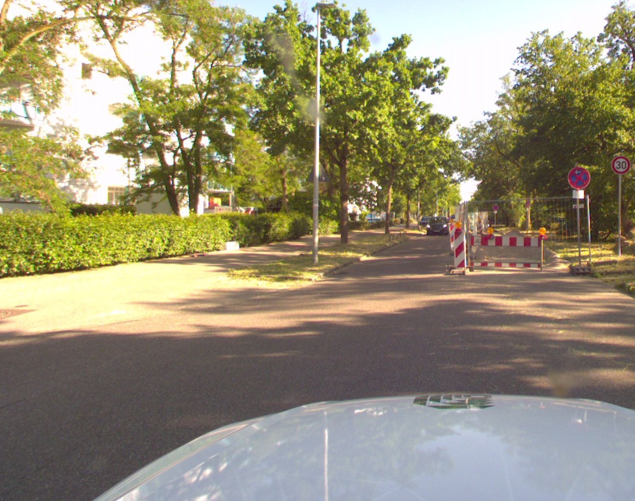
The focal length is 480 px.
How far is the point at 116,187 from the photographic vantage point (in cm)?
4196

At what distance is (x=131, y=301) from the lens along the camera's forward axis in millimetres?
10999

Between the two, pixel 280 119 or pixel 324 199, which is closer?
pixel 280 119

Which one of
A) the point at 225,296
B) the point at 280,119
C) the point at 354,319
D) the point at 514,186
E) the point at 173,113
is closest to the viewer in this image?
the point at 354,319

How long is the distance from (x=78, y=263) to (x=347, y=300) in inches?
356

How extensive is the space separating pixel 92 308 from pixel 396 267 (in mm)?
8322

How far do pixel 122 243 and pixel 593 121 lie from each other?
17320 millimetres

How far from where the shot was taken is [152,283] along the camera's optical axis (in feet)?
43.6

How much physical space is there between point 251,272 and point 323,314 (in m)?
6.25

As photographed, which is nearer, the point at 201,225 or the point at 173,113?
the point at 201,225

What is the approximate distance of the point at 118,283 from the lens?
43.9ft

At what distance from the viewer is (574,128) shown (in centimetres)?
1814

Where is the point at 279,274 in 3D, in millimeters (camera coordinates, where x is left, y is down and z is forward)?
(877, 634, 13920)

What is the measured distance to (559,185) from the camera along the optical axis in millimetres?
22345

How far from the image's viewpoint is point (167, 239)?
1845 centimetres

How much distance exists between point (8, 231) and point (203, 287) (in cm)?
509

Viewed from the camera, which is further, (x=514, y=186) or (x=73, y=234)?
(x=514, y=186)

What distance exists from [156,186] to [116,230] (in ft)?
39.9

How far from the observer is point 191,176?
2790 cm

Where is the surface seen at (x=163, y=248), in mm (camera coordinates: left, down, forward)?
(4911, -146, 18401)

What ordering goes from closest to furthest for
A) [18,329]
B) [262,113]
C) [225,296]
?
[18,329] < [225,296] < [262,113]

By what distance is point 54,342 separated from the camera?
7.79 meters

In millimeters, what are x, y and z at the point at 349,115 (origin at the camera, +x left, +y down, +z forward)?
(-1372, -5278, 19007)
